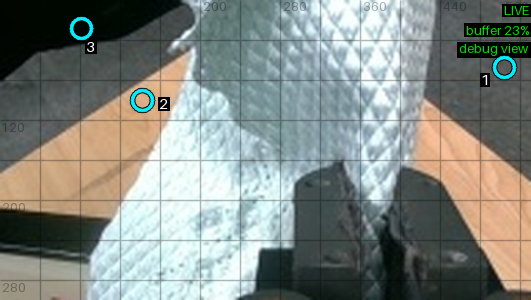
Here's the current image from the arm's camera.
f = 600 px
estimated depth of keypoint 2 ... 565 millimetres
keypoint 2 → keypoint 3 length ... 859 millimetres
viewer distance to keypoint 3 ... 1347 millimetres
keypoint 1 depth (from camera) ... 1306 millimetres
